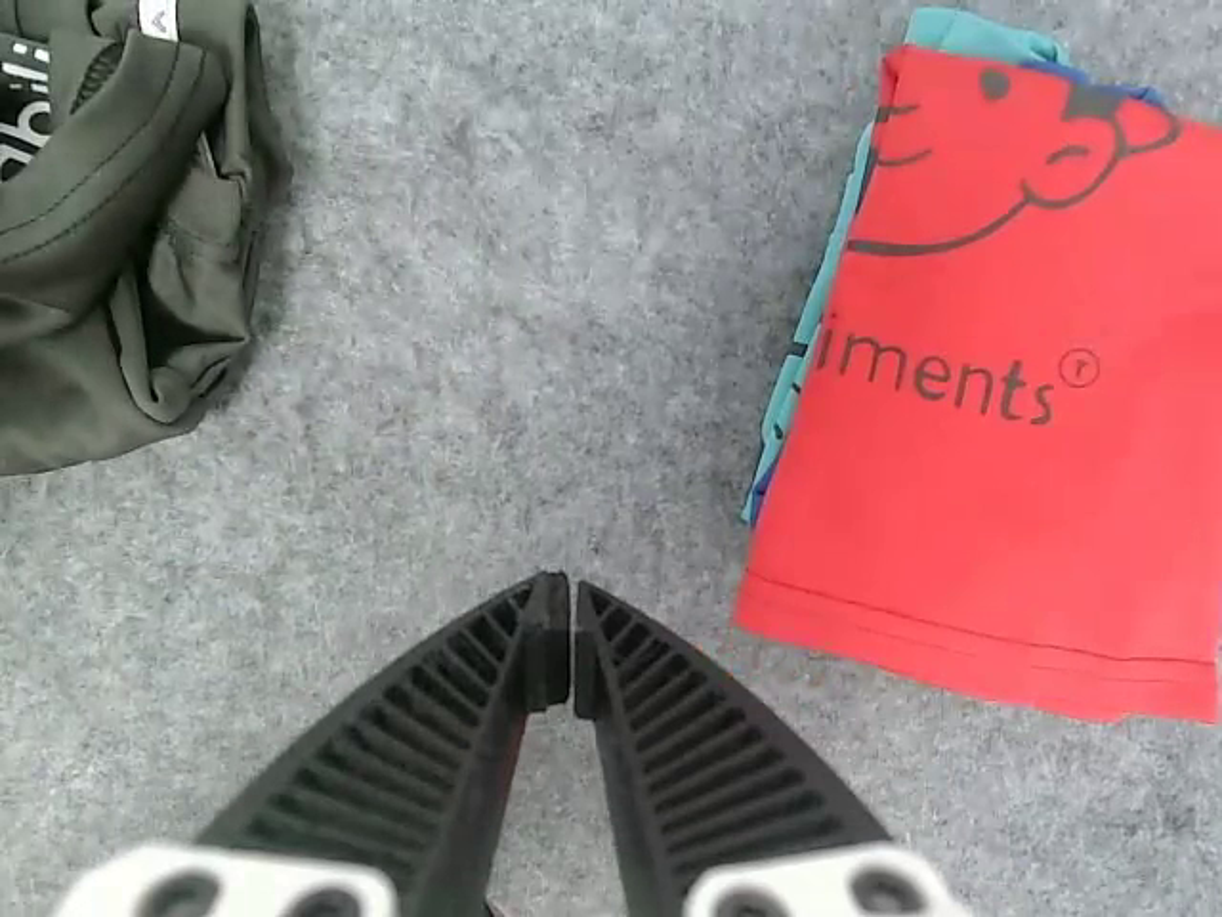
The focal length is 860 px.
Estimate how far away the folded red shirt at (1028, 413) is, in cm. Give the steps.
Actual size ≈ 17.4 cm
Edges: (961, 693), (1107, 85)
Size in pixels = √((1107 − 961)² + (693 − 85)²) = 625 px
Distance from the camera = focal length × actual size ÷ size in pixels = 860 × 17.4 ÷ 625 = 23.9 cm
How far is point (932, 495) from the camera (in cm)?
24.8
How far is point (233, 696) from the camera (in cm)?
26.8
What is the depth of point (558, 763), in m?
0.283
